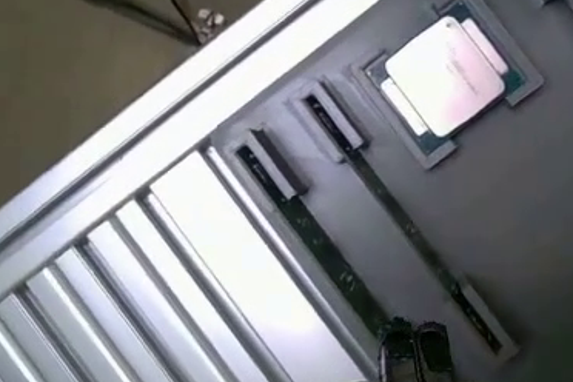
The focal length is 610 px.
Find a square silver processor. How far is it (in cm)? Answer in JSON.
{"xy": [445, 71], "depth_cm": 26.1}
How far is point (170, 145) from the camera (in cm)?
29.1
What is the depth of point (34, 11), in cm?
117.2
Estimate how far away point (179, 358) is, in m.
0.294
